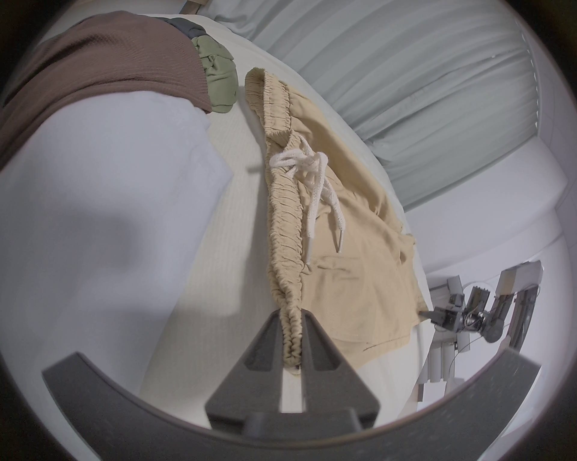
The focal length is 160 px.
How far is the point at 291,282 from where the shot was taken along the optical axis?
8.9cm

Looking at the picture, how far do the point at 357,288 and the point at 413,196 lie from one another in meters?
2.048

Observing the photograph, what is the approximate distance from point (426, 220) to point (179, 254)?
236.6cm

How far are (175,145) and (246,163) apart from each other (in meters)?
0.069

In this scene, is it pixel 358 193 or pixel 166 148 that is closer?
pixel 166 148

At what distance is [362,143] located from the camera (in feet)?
3.243

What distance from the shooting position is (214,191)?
0.092 meters

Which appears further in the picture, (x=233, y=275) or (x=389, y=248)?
(x=389, y=248)

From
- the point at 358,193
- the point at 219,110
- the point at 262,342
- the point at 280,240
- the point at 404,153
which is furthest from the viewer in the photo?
the point at 404,153

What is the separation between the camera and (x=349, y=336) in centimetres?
11.8

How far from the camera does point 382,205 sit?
0.252 metres

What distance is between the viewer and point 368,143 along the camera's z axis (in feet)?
3.731

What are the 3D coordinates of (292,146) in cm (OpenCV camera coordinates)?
(0.4, -7.6, 12.9)

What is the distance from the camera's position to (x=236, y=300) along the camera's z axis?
0.276ft

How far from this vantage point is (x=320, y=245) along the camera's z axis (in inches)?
5.18

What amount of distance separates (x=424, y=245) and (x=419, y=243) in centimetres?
6.1

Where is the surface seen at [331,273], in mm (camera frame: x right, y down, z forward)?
(37, 37, 129)

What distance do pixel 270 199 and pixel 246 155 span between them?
2.18 inches

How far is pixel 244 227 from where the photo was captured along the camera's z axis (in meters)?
0.108

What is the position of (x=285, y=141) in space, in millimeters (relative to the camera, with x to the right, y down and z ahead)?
(-2, -85, 136)

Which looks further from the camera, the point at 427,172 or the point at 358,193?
the point at 427,172

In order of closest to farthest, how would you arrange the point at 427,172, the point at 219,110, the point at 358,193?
the point at 219,110, the point at 358,193, the point at 427,172

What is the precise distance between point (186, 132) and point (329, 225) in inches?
5.33
